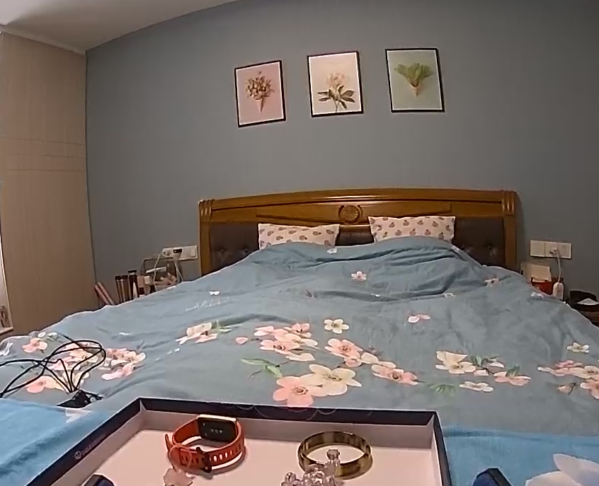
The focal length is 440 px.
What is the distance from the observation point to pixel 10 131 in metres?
2.215

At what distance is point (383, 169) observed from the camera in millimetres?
2381

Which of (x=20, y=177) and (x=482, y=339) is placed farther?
(x=20, y=177)

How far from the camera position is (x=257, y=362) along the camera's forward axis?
2.269 ft

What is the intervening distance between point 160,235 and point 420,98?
5.910 feet

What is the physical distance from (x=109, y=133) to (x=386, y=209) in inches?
77.43

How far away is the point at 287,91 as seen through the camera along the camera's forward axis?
2495 millimetres

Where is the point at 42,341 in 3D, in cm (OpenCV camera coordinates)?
(-74.6, 24.4, 108.3)

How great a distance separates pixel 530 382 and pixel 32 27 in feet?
10.254

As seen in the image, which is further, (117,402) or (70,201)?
(70,201)

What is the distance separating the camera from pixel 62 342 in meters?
1.082

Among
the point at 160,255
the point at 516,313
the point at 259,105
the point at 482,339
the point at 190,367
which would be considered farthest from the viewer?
the point at 160,255

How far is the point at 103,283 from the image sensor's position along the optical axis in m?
2.919

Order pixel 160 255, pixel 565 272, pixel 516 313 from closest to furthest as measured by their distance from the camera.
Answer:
1. pixel 516 313
2. pixel 565 272
3. pixel 160 255

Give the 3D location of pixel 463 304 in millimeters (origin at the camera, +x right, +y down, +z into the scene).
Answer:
(502, 170, 1261)

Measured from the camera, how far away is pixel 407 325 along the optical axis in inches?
43.74

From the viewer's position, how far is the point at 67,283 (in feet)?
8.694

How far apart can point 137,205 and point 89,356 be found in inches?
77.65

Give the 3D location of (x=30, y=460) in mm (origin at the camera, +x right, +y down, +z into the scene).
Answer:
(-263, 191, 320)

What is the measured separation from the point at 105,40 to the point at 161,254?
5.638 feet

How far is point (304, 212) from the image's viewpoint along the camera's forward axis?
241.0 cm

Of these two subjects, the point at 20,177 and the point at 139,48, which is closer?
the point at 20,177

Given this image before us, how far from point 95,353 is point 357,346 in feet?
2.179
